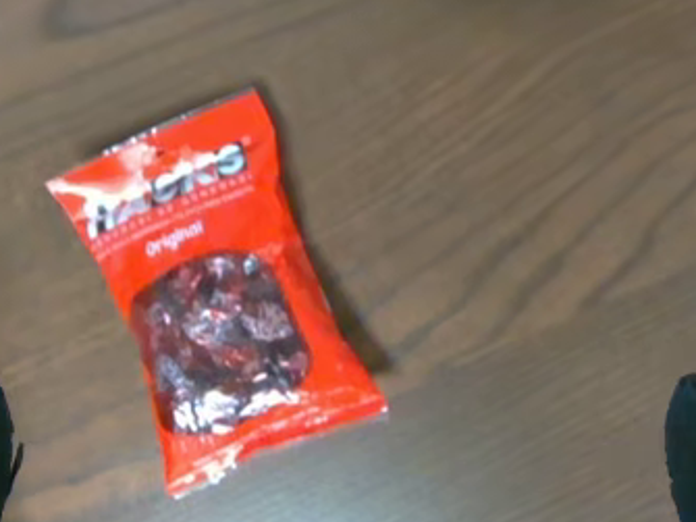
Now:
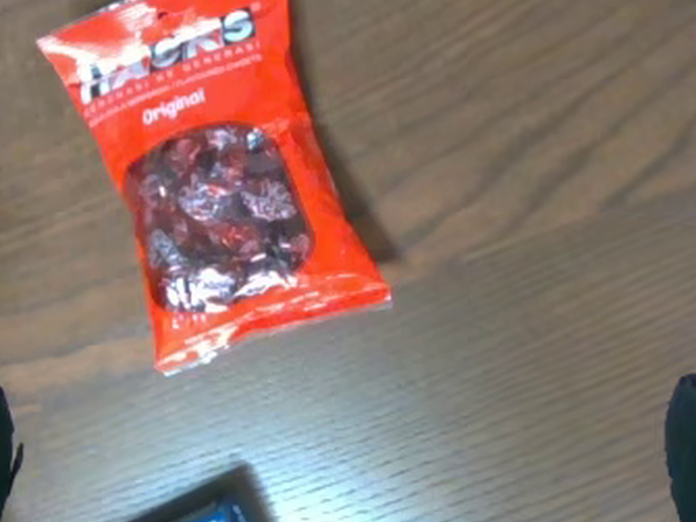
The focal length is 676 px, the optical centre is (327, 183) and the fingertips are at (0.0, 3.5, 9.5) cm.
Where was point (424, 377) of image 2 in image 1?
[427, 484]
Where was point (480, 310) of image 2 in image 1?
[475, 414]
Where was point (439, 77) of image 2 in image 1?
[419, 195]
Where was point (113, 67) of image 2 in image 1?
[116, 203]
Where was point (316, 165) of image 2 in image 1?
[310, 285]
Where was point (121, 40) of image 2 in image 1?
[124, 178]
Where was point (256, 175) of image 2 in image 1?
[254, 298]
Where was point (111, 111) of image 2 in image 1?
[116, 245]
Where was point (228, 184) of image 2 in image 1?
[228, 309]
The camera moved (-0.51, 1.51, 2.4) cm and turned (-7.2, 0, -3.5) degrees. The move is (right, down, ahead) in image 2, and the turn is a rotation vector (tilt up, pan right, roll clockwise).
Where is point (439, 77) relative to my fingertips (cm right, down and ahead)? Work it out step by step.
Same point in image 1: (419, 195)
Lens distortion: small
Without the rotation = (419, 195) rotated by (7.2, 0, 3.5) degrees = (421, 115)
Disparity in y = 115 - 77 = 38 px
Pixels from centre = 115 - 183 = -68 px
Depth = (focal length * move down - pixels from centre * move ahead) / disparity = (676 * 1.51 - (-68) * 2.4) / 38 = (1020.76 - (-163.2)) / 38 = 1183.96 / 38 = 31.2 cm
Right of the camera = (x - centre x) * depth / focal length = (439 - 327) * 31.2 / 676 = 5.2 cm
Down from the camera = (y - centre y) * depth / focal length = (77 - 183) * 31.2 / 676 = -4.9 cm
Offset = (right, down, depth) - fingertips = (5.2, -4.9, 31.2) - (0.0, 3.5, 9.5) = (5.2, -8.4, 21.7) cm
Between the fingers? no
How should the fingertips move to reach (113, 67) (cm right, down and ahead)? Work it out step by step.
Same point in image 1: (116, 203)
Lens distortion: small
Without the rotation = (116, 203) rotated by (7.2, 0, 3.5) degrees = (117, 105)
Disparity in y = 105 - 67 = 38 px
Pixels from centre = 105 - 183 = -78 px
Depth = (focal length * move down - pixels from centre * move ahead) / disparity = (676 * 1.51 - (-78) * 2.4) / 38 = (1020.76 - (-187.2)) / 38 = 1207.96 / 38 = 31.8 cm
Right of the camera = (x - centre x) * depth / focal length = (113 - 327) * 31.8 / 676 = -10.1 cm
Down from the camera = (y - centre y) * depth / focal length = (67 - 183) * 31.8 / 676 = -5.5 cm
Offset = (right, down, depth) - fingertips = (-10.1, -5.5, 31.8) - (0.0, 3.5, 9.5) = (-10.1, -9.0, 22.3) cm
Between the fingers? no
